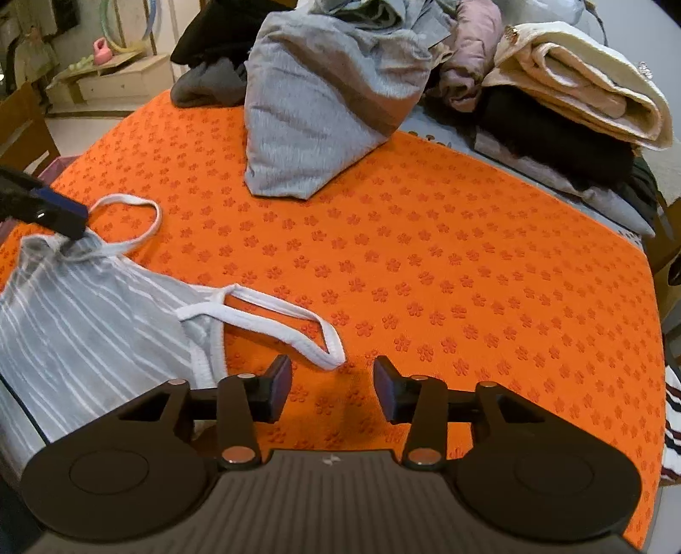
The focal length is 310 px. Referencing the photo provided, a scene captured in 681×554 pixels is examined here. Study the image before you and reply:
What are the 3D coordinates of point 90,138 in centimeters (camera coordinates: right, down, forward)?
(-193.4, -117.6, 175.9)

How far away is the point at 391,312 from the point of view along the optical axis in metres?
0.216

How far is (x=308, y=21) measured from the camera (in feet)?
0.650

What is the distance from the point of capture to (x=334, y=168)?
0.264m

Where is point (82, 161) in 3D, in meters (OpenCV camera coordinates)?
(-0.346, -0.172, 0.309)

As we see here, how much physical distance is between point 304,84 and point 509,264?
0.239m

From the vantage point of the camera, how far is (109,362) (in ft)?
0.534

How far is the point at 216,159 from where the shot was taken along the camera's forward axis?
0.299m

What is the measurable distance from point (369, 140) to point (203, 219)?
173 millimetres

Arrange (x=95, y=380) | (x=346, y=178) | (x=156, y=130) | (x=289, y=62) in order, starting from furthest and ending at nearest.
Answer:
(x=156, y=130) > (x=346, y=178) > (x=289, y=62) > (x=95, y=380)

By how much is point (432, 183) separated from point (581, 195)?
0.208 m

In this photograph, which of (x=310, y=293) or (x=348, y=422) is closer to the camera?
(x=348, y=422)

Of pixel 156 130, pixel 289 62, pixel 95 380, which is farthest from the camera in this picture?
pixel 156 130

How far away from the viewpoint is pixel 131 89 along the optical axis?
1.873 meters

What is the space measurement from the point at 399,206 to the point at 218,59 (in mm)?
323

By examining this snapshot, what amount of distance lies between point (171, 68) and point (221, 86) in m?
2.598

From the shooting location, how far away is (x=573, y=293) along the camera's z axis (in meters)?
0.230

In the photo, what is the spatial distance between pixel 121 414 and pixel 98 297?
0.180 m

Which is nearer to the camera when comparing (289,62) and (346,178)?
(289,62)

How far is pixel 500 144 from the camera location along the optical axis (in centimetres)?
30.8

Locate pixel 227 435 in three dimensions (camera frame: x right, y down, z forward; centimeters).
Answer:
(-2.3, 3.3, 6.2)

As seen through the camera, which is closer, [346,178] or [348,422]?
[348,422]

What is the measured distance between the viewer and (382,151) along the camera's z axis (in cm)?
31.3
